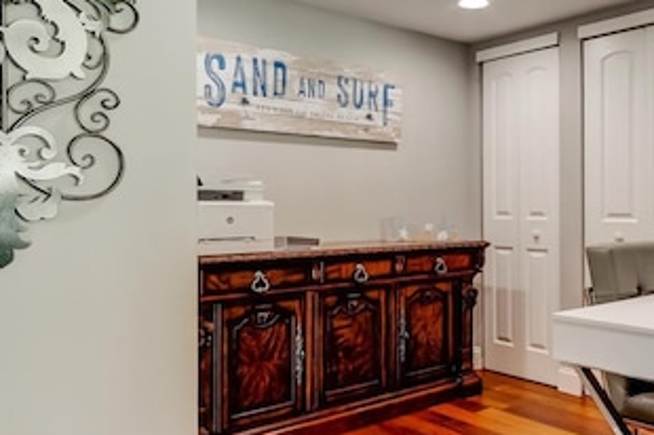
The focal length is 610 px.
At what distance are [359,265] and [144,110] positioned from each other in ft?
6.76

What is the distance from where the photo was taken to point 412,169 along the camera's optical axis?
160 inches

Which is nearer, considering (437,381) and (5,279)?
(5,279)

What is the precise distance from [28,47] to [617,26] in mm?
3158

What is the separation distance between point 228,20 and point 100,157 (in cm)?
226

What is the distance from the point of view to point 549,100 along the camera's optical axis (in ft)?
12.2

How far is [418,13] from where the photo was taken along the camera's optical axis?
361cm

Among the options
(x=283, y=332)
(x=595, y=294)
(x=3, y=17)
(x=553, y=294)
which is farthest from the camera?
(x=553, y=294)

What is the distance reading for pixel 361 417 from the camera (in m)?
3.24

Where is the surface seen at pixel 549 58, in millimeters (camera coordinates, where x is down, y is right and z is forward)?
(-1046, 1463, 3724)

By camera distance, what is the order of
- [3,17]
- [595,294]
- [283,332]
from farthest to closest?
[283,332], [595,294], [3,17]

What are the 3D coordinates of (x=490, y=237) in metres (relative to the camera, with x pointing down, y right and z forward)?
(0.14, 1.18, 4.21)

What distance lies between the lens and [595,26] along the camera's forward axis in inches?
134

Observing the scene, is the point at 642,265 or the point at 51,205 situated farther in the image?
the point at 642,265

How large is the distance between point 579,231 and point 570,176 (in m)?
0.35

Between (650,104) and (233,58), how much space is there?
2334 millimetres

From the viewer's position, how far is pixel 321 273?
3.13 m

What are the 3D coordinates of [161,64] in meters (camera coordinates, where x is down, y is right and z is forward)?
(-0.32, -0.33, 1.33)

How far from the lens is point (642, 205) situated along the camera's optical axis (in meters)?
3.21

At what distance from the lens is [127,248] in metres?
1.31

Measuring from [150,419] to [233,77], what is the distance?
2304 millimetres

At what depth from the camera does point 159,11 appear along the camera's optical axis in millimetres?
1324

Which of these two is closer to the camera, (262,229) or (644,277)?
(644,277)
